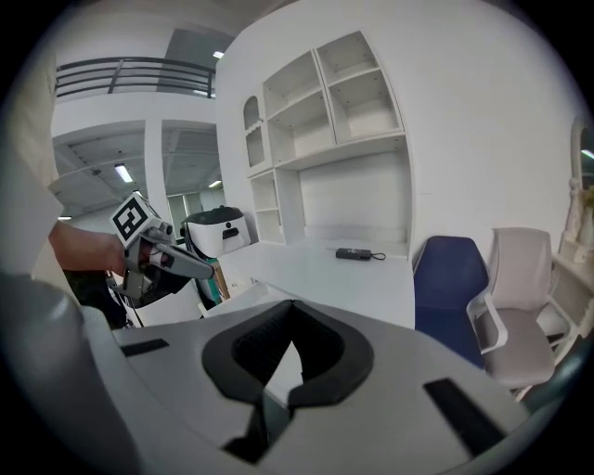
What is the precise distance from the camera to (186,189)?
5.20m

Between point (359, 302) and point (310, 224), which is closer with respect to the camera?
point (359, 302)

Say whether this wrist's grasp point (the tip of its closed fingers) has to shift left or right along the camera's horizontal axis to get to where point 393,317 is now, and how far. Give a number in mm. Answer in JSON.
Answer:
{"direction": "right", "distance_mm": 254}

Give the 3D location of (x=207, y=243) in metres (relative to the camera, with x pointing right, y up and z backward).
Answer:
(-0.734, -0.082, -1.071)

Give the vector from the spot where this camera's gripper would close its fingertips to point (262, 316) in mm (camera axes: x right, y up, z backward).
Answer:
(-13, 1, 27)

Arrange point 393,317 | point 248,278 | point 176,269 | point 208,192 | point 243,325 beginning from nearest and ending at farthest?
point 243,325
point 176,269
point 393,317
point 248,278
point 208,192

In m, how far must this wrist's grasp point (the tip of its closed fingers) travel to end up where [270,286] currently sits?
0.45

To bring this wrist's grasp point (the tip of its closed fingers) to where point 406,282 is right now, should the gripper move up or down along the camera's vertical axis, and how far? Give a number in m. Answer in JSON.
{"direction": "down", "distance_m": 0.111}

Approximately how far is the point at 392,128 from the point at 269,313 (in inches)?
36.43

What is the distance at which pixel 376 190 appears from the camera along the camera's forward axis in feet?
2.33

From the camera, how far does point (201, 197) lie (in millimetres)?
6022

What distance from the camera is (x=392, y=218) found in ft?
2.27

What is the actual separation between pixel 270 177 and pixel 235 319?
3.412 ft

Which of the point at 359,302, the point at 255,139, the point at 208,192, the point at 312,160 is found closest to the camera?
the point at 359,302

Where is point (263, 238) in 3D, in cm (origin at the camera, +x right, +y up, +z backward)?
(-25.5, -4.1, -111.6)

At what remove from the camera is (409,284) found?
14.65 inches

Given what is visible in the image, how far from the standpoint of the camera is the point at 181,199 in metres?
5.56

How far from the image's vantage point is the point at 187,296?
0.91 m

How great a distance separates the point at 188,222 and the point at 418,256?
1746 millimetres

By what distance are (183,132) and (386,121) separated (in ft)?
9.14

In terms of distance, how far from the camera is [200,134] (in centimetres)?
199.5

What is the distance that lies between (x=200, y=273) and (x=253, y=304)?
0.46m

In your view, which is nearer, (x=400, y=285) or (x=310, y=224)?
(x=400, y=285)

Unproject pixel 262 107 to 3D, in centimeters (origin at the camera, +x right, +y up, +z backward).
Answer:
(-21.0, 82.3, -71.5)

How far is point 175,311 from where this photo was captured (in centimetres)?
79.1

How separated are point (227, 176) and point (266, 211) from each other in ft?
3.57

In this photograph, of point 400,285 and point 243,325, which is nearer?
point 243,325
